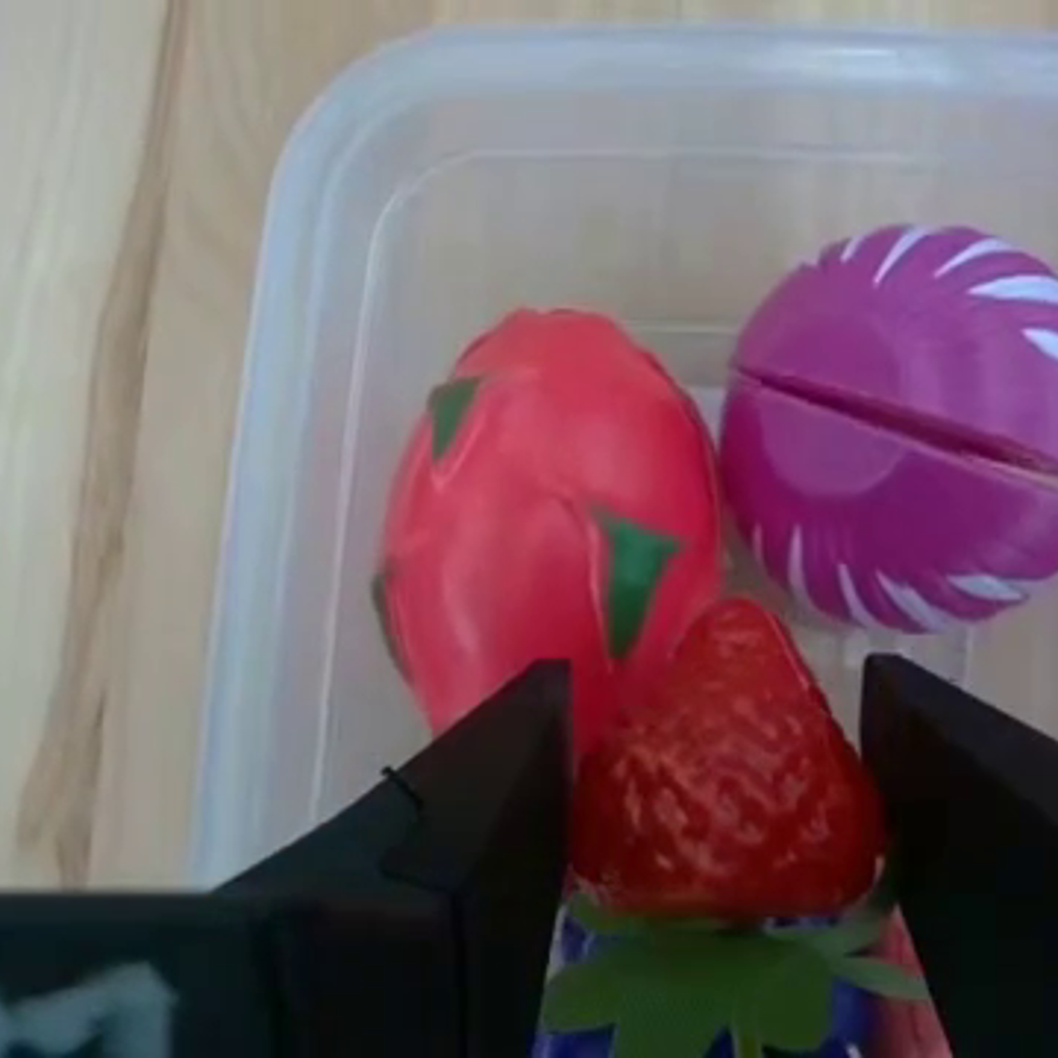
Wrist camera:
Seen from the camera, does reaching the red strawberry at pixel column 727, row 803 from its left put the hand between the purple striped ball at pixel column 924, row 392 and the red strawberry at pixel column 727, row 803?

no

If pixels are streamed from the bottom row upward, does the tupperware at pixel column 609, row 171 arrive after the red strawberry at pixel column 727, row 803?

yes

If a divider were set up midway between the purple striped ball at pixel column 924, row 392 and the tupperware at pixel column 609, row 171, which compartment would the tupperware at pixel column 609, row 171 end up in, from the camera's view: left or right?

left

To get the tupperware at pixel column 609, row 171 sharp after focusing on the purple striped ball at pixel column 924, row 392, would the focus have to move closer in?

no

